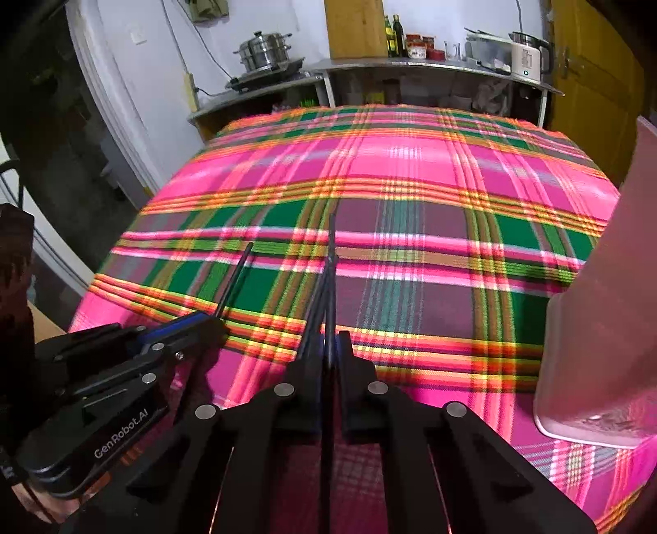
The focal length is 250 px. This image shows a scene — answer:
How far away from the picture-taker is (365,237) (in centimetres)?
18.4

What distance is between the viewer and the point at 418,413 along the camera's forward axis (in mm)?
67

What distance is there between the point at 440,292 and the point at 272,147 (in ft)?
1.013

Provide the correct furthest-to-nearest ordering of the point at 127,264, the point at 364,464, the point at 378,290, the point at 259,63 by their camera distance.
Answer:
the point at 259,63, the point at 127,264, the point at 378,290, the point at 364,464

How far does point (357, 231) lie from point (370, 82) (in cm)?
130.4

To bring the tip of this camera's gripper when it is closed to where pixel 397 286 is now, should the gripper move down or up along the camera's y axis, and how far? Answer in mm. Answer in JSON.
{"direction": "up", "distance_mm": 30}

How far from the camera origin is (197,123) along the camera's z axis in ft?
3.378

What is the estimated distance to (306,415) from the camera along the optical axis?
0.225 ft

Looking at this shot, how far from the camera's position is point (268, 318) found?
16.3 cm

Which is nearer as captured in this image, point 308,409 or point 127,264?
point 308,409

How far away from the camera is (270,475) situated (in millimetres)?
46

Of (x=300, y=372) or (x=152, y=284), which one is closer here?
(x=300, y=372)

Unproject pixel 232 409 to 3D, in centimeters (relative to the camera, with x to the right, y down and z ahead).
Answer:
(-3.0, 4.3, 7.0)

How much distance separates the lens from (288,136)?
34.8 cm

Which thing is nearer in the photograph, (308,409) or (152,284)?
(308,409)

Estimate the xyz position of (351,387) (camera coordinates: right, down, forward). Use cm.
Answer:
(0.8, 3.8, 8.0)

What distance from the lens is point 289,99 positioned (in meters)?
0.963

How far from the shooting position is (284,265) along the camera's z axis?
0.186 meters

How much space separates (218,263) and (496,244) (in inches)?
8.80

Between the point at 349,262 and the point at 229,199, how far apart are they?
171 mm

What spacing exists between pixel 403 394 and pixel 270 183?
0.247 metres

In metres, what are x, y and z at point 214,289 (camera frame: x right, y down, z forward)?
(-0.089, 0.011, 0.187)

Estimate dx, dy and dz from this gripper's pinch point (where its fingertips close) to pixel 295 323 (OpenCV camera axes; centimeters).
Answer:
(-2.0, -0.7, 2.7)

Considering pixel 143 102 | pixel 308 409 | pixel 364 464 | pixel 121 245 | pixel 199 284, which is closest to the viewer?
pixel 308 409

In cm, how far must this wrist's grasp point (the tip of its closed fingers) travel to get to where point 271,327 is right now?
4.7

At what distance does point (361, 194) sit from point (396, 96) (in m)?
1.281

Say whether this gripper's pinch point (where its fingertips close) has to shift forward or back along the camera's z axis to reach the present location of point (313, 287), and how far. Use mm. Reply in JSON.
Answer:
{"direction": "forward", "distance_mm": 40}
